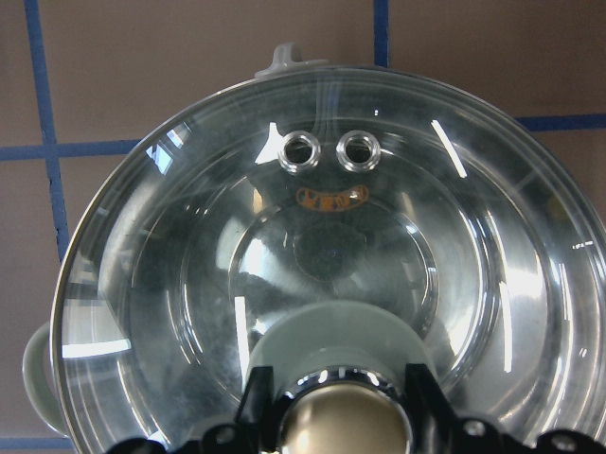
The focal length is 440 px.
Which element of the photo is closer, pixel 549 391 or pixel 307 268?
pixel 549 391

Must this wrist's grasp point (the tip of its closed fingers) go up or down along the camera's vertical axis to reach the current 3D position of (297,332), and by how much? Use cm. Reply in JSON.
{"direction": "up", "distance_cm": 2.2}

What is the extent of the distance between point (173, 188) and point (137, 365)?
0.093m

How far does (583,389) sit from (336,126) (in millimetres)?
157

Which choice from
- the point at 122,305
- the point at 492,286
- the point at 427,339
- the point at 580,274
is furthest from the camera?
the point at 427,339

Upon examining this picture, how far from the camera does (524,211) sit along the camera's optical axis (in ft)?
0.660

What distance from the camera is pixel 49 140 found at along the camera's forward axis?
12.40 inches

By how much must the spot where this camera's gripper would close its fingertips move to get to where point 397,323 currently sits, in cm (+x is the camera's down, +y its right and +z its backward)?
(-2.3, 2.2, -0.3)

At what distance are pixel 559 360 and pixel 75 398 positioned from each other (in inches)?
8.52

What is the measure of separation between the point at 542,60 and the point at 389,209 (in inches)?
5.99

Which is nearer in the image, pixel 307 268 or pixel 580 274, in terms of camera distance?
pixel 580 274

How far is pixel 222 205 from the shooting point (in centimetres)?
24.0

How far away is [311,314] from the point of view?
0.157m

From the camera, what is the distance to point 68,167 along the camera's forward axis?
0.318 meters

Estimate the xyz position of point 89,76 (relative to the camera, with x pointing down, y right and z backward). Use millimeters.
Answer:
(-104, -153, -305)

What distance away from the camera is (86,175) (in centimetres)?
31.8

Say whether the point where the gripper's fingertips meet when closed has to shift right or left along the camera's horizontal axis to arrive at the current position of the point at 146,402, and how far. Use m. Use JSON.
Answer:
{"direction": "left", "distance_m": 0.092}

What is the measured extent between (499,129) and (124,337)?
7.74 inches

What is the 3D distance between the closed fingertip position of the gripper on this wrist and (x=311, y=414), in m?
0.033

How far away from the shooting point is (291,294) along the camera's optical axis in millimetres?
265

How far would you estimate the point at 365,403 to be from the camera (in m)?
0.128

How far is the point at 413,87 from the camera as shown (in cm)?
18.3

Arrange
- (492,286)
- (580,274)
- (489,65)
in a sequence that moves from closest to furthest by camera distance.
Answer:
(580,274) → (492,286) → (489,65)

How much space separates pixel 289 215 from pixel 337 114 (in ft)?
0.239

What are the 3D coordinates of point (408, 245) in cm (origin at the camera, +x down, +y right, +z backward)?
(1.3, 5.9, -26.0)

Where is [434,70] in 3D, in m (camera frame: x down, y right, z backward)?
(-0.104, 0.084, -0.295)

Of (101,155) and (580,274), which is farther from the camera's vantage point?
(101,155)
